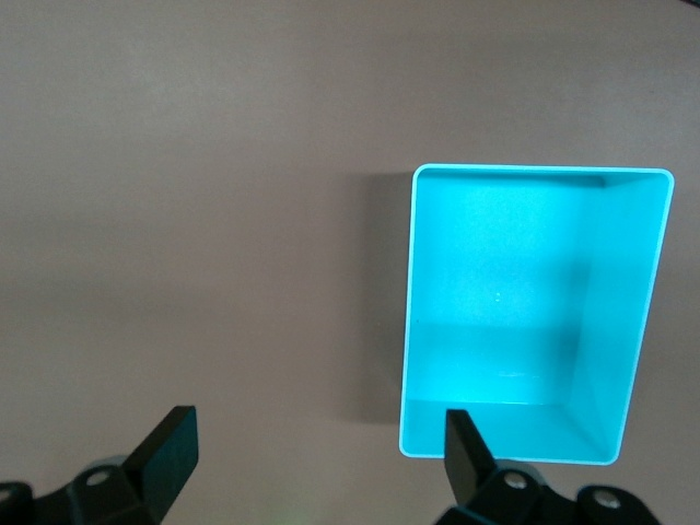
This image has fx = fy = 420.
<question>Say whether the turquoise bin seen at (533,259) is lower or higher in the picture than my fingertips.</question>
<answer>higher</answer>
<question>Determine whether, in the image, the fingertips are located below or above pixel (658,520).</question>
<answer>above</answer>
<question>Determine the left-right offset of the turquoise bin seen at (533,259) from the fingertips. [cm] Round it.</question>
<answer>23 cm to the right</answer>
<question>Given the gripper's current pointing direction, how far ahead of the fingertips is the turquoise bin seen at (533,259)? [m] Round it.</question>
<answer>0.35 m</answer>
